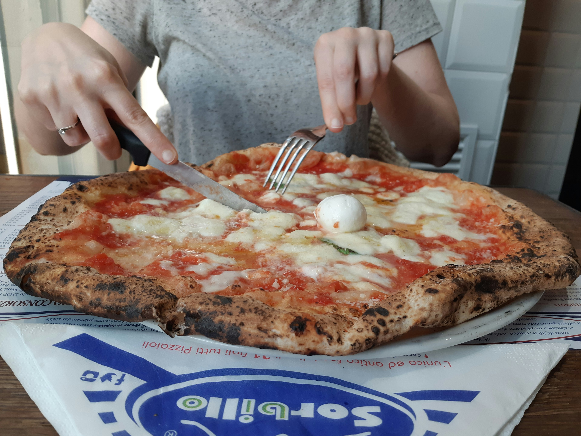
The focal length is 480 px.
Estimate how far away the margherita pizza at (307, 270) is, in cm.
32.0
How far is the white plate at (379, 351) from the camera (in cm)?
25.8
